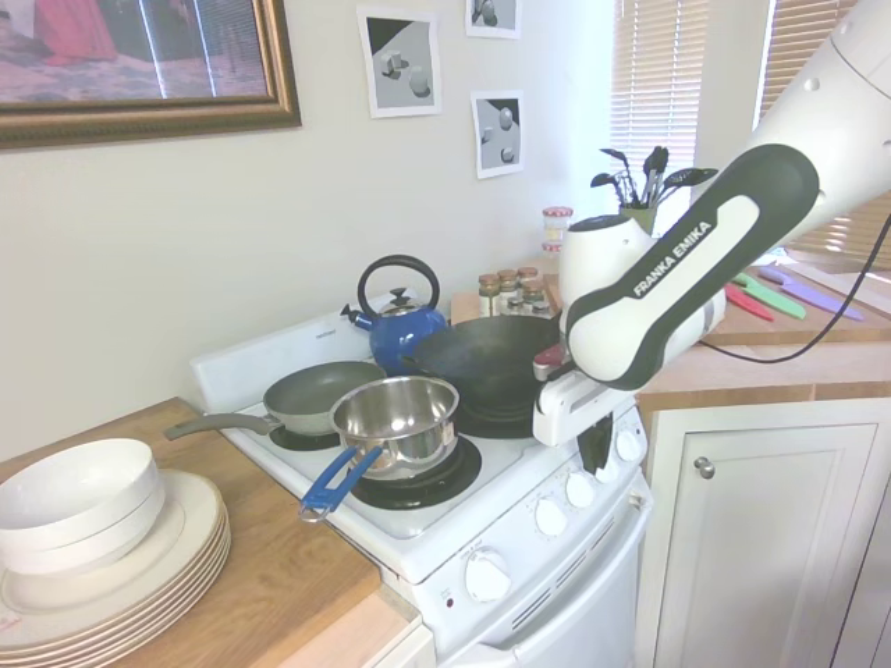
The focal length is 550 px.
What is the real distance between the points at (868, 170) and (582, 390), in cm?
35.4
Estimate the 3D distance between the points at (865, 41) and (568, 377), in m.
0.401
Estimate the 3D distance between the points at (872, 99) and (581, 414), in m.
0.412
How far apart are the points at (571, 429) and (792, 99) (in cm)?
40.1
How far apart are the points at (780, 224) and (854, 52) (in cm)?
10.9
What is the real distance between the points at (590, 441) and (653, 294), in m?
0.316
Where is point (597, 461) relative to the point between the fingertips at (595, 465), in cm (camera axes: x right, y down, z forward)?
-0.2, -1.1, -2.1
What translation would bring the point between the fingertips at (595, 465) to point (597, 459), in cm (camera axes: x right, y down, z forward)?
-0.2, -1.3, -2.2
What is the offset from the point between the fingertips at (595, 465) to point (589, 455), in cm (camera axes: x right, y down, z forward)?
-1.2, -1.7, -1.8
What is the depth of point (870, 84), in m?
0.338
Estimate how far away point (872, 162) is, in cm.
35.5
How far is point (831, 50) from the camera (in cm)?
36.0
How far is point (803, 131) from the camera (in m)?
0.366
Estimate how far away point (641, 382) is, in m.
0.495
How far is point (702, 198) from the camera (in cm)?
40.7
